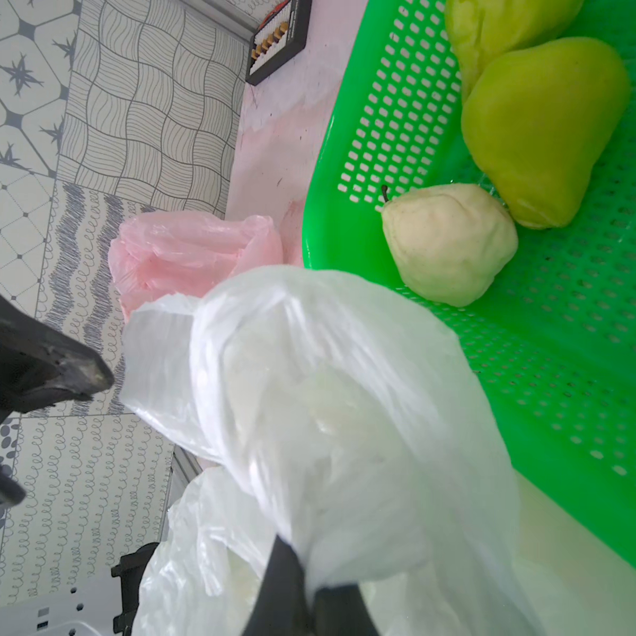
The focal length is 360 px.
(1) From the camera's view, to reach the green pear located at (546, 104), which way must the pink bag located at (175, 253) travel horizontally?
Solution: right
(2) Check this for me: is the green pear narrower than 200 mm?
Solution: yes
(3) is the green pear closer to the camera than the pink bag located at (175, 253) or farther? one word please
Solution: closer
